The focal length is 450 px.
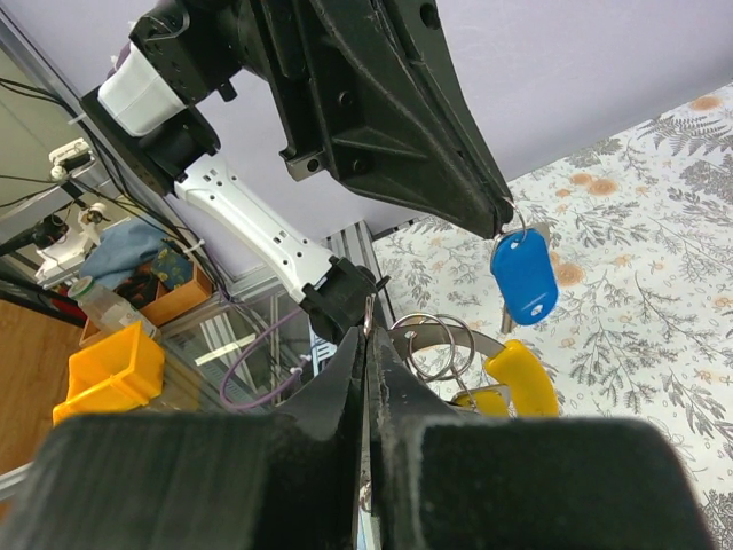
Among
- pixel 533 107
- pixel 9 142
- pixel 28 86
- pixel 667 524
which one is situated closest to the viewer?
pixel 667 524

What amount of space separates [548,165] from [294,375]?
1.754ft

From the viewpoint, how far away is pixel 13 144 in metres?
2.045

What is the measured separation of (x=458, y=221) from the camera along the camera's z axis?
0.559 feet

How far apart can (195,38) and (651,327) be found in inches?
19.90

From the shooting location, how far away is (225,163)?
509 mm

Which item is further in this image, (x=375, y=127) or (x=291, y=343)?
(x=291, y=343)

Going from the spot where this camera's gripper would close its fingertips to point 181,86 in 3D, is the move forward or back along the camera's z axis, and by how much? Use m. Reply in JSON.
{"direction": "forward", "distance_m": 0.140}

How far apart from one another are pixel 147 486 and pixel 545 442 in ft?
0.095

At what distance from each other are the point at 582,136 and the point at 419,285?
43.5 centimetres

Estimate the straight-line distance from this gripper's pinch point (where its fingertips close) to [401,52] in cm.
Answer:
10.2

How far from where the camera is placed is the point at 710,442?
1.281 ft

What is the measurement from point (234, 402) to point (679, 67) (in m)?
0.915

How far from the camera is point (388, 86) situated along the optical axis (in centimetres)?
15.7

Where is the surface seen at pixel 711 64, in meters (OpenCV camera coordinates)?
(0.589, -0.371, 0.765)

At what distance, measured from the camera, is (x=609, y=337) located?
19.51 inches

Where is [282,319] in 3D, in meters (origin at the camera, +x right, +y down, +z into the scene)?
(-0.143, 0.063, 0.730)

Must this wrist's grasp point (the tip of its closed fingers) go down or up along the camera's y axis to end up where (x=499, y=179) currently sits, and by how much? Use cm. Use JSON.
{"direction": "up", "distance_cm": 5.4}

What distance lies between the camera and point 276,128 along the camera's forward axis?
2.342 ft

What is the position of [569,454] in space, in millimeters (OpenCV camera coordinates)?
(15, 13, 32)

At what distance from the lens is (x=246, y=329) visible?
0.769 metres

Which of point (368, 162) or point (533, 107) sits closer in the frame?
point (368, 162)

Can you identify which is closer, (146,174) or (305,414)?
(305,414)

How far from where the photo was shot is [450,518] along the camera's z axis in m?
0.030

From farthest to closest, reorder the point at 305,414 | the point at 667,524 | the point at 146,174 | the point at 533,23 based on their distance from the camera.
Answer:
the point at 533,23, the point at 146,174, the point at 305,414, the point at 667,524

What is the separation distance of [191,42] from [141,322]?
61.7 centimetres

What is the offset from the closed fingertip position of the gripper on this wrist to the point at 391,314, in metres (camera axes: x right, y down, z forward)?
(0.031, 0.031, 0.506)
